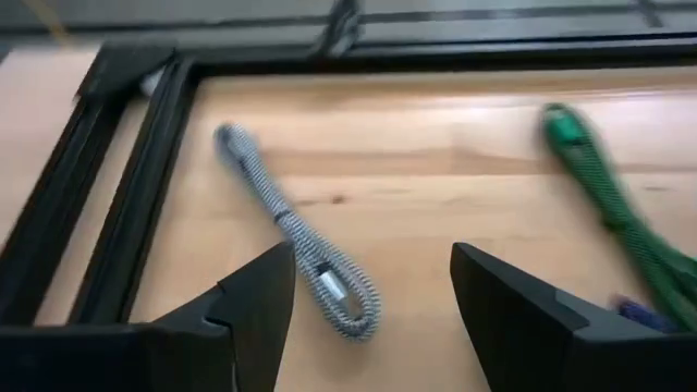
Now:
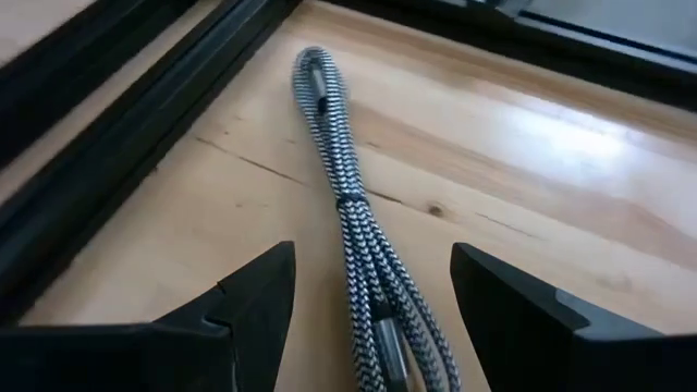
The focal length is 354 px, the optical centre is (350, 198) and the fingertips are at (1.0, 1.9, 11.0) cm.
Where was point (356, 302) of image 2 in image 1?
[305, 272]
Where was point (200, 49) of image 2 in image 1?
[145, 157]
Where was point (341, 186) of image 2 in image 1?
[274, 209]
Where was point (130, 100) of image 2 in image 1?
[118, 207]
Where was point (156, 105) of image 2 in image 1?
[135, 206]
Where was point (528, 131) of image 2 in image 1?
[388, 125]
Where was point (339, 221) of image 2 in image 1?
[280, 230]
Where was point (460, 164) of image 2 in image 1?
[348, 165]
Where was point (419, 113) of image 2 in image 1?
[311, 140]
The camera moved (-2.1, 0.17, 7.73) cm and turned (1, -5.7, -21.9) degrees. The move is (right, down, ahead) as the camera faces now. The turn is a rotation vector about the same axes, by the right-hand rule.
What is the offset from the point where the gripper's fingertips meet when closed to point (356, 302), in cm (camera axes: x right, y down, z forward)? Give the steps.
Match in image 1: (305, 272)
Lens distortion: small
Without the rotation = (305, 272) rotated by (-1, 5.7, 21.9) degrees = (314, 262)
Parallax in x = 314 − 356 = -42 px
Pixels from centre = 314 − 350 = -36 px
Depth = (focal length × move right − pixels from centre × move ahead) ÷ parallax = (354 × (-2.1) − (-36) × 7.73) ÷ (-42) = (-743.4 − (-278.28)) ÷ (-42) = -465.12 ÷ (-42) = 11.1 cm
Right of the camera = (x − centre x) × depth ÷ focal length = (356 − 350) × 11.1 ÷ 354 = 0.2 cm
Down from the camera = (y − centre y) × depth ÷ focal length = (302 − 198) × 11.1 ÷ 354 = 3.3 cm
From the fingertips = (right, down, depth) − fingertips = (0.2, 3.3, 11.1) − (1.0, 1.9, 11.0) = (-0.8, 1.4, 0.1) cm
Between the fingers? maybe
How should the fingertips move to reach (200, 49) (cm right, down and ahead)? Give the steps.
Match in image 1: (145, 157)
Lens distortion: small
Without the rotation = (145, 157) rotated by (-1, 5.7, 21.9) degrees = (216, 102)
Parallax in y = 102 − 49 = 53 px
Pixels from centre = 102 − 198 = -96 px
Depth = (focal length × move down − pixels from centre × move ahead) ÷ parallax = (354 × 0.17 − (-96) × 7.73) ÷ 53 = (60.18 − (-742.08)) ÷ 53 = 802.26 ÷ 53 = 15.1 cm
Right of the camera = (x − centre x) × depth ÷ focal length = (200 − 350) × 15.1 ÷ 354 = -6.4 cm
Down from the camera = (y − centre y) × depth ÷ focal length = (49 − 198) × 15.1 ÷ 354 = -6.4 cm
From the fingertips = (right, down, depth) − fingertips = (-6.4, -6.4, 15.1) − (1.0, 1.9, 11.0) = (-7.4, -8.3, 4.1) cm
Between the fingers? no
